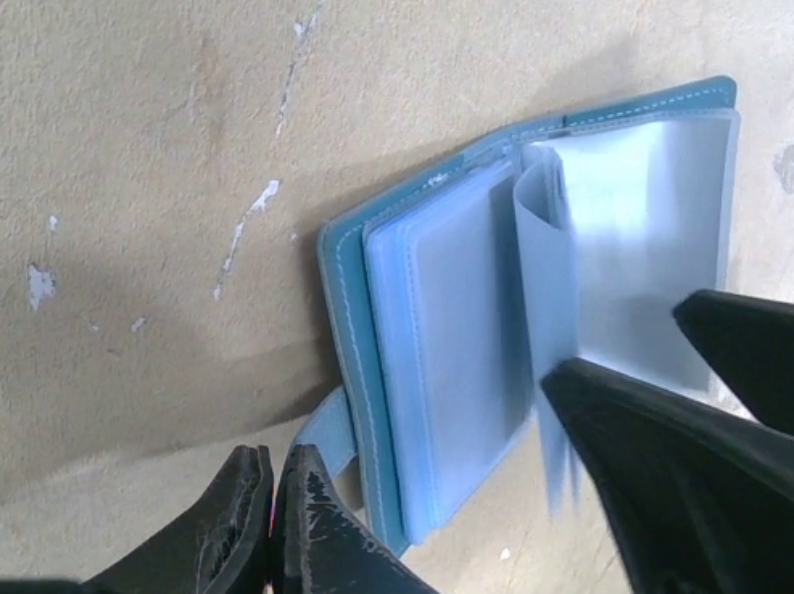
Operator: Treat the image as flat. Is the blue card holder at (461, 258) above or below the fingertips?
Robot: above
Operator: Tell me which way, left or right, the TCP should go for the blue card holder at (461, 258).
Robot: right
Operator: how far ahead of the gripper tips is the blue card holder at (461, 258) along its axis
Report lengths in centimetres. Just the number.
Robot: 5.9
